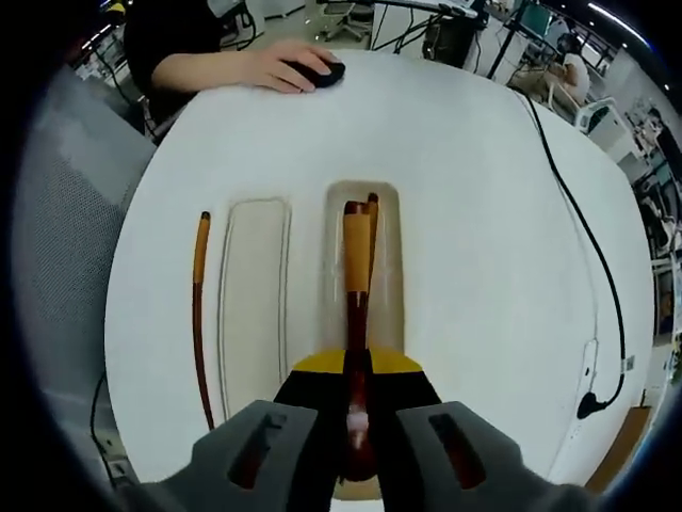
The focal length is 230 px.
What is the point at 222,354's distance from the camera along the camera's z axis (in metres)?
0.13

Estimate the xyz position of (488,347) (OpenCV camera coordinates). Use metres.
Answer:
(0.106, 0.076, 0.141)

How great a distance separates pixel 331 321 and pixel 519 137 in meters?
0.33

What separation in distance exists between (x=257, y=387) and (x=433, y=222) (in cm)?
18.4

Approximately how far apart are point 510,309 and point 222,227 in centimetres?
25.1

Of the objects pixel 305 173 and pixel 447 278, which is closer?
pixel 447 278

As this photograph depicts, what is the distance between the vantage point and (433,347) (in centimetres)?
14.2

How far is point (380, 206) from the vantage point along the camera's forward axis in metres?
0.17

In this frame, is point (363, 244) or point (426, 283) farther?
point (426, 283)

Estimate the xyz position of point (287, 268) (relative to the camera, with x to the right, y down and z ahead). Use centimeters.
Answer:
(-4.7, 1.3, 15.7)

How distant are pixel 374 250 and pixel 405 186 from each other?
2.54 inches

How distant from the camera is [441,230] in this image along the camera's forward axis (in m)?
0.17

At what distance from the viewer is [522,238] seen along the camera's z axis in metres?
0.17

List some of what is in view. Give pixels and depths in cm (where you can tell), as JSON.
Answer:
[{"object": "brown wooden utensil", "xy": [358, 256], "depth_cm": 13.0}, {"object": "wooden cutlery case", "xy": [392, 267], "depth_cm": 15.7}, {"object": "black cable", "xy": [603, 262]}, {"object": "black mouse", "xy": [314, 70], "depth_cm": 20.5}, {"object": "single brown chopstick", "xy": [197, 319], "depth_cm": 14.1}]

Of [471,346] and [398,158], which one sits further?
[398,158]

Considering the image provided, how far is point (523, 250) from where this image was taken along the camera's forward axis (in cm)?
16.7

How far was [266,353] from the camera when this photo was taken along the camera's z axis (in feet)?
0.45

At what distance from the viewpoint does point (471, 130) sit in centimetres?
21.2
